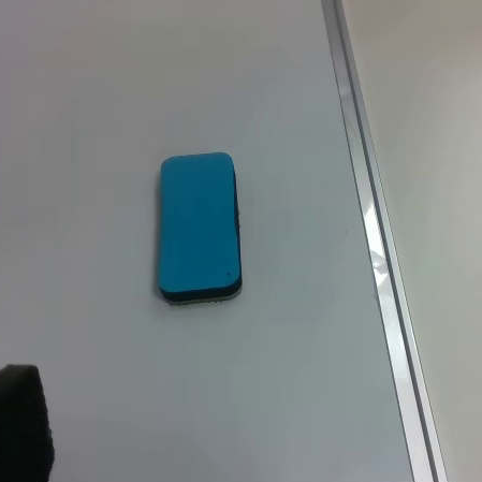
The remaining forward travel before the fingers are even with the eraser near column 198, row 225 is 12.0 inches.
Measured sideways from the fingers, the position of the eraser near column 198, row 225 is 2.5 inches left.
